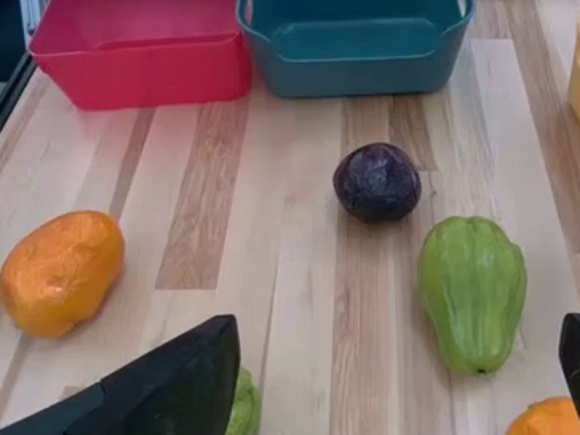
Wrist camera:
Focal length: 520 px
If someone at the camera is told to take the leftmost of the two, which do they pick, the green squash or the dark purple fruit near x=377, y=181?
the dark purple fruit

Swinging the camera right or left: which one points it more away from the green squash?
left

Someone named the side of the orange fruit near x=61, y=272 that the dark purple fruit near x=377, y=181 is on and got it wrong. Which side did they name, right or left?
left

